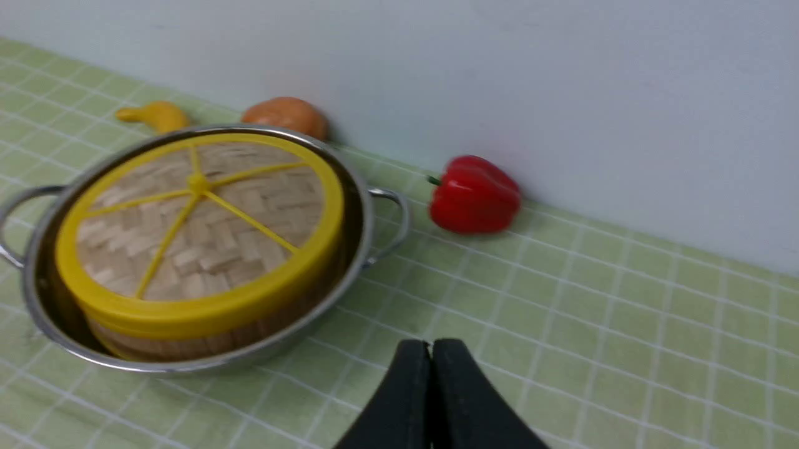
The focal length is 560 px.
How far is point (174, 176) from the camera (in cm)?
46.1
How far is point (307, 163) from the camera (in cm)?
49.4
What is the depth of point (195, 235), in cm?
42.0
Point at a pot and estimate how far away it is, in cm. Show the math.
Position in the image: (59, 320)
Opposite edges: (33, 320), (364, 184)
Size in the image = √((364 − 33)² + (320 − 184)²) = 358 px
Physical size ≈ 26.9 cm
Depth = focal length × physical size ÷ size in the image = 560 × 26.9 ÷ 358 = 42.1 cm
